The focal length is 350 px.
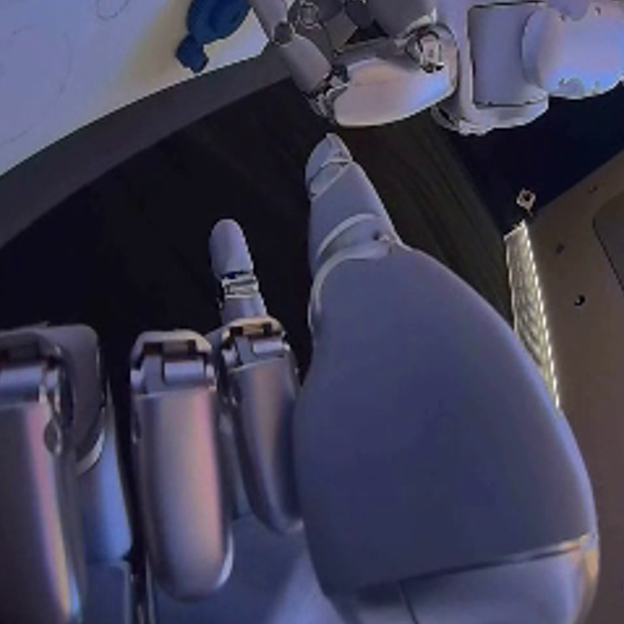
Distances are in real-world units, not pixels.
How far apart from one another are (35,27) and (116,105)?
0.111 metres

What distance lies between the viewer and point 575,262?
7.053 feet

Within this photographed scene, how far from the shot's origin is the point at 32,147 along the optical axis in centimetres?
17.4

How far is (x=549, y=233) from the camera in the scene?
2482mm

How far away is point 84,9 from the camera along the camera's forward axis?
13.2 cm

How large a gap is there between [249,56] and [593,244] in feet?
9.002

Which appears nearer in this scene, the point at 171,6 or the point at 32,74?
the point at 32,74

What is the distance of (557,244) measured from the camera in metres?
2.370

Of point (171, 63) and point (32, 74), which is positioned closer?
point (32, 74)

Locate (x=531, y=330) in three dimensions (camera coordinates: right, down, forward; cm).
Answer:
(157.0, 11.7, 223.3)

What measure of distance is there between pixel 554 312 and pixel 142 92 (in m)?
2.637

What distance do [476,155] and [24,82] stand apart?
305.8 centimetres

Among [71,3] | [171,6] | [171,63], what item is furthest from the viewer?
[171,63]

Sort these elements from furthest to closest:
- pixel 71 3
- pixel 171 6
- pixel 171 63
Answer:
pixel 171 63, pixel 171 6, pixel 71 3

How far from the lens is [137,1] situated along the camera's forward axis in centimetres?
15.9

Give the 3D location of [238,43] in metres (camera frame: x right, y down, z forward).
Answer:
(-0.076, -0.219, 0.315)

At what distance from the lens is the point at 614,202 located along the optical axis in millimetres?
2034

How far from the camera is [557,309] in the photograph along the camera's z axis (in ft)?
6.954

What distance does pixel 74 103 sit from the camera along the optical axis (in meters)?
0.180

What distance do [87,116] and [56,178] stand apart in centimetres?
6.3

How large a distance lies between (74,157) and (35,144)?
68mm

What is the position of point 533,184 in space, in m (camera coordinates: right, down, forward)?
(1.922, -0.879, 2.605)
